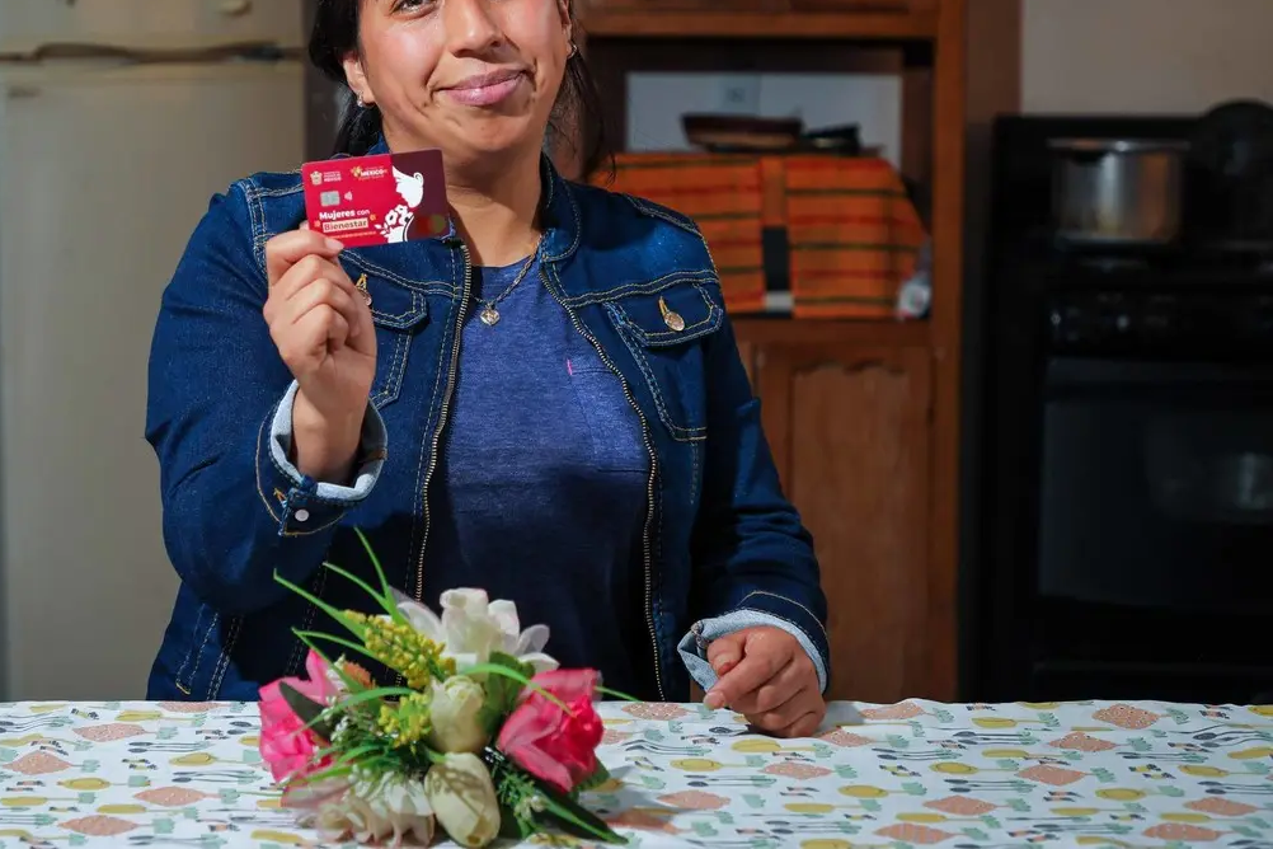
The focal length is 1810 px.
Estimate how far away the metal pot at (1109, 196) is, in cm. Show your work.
Endpoints: (1052, 190), (1183, 190)
True span ≈ 24.6 cm
Span in the image = 1183 - 1052 = 131 px
Distance from the camera = focal length · true span / span in the image = 1810 · 24.6 / 131 = 339.9 cm
